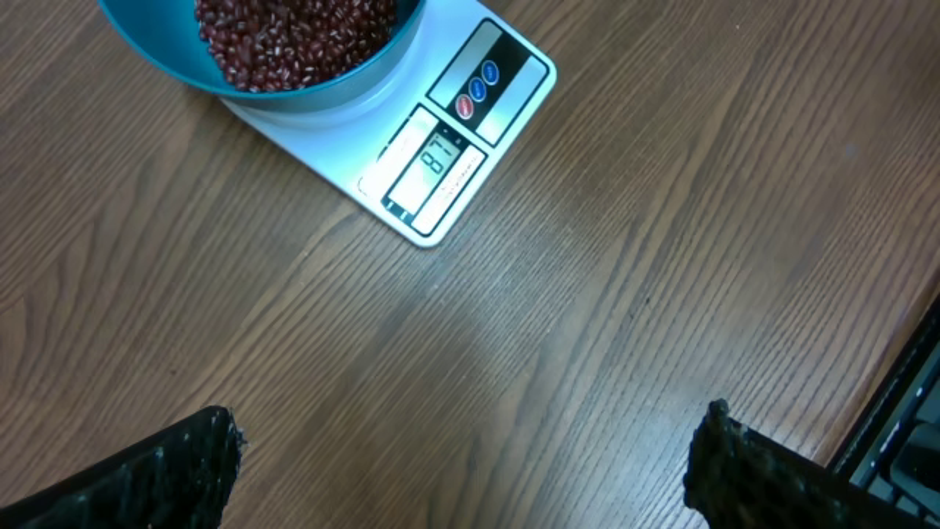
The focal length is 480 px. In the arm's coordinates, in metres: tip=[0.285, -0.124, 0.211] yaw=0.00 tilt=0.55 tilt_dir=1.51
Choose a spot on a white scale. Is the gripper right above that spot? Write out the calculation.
White scale: pixel (406, 147)
Spot straight below the gripper: (457, 348)
Error right in the image ≈ -0.034 m
Error up in the image ≈ 0.127 m
Image right, in the arm's axes = (cos(yaw), sin(yaw)) = (cos(0.00), sin(0.00)) = (1.000, 0.000)
Image up, in the arm's axes = (-sin(yaw), cos(yaw)) = (0.000, 1.000)
Move = error right × image right + error up × image up = -0.034 × (1.000, 0.000) + 0.127 × (0.000, 1.000) = (-0.034, 0.127) m
Goal = tip + move = (0.285, -0.124) + (-0.034, 0.127) = (0.251, 0.003) m
Distance to move = √((-0.034)² + 0.127²) = 0.131 m
Lined up (within 0.02 m)? 0.131 ≥ 0.02, so no
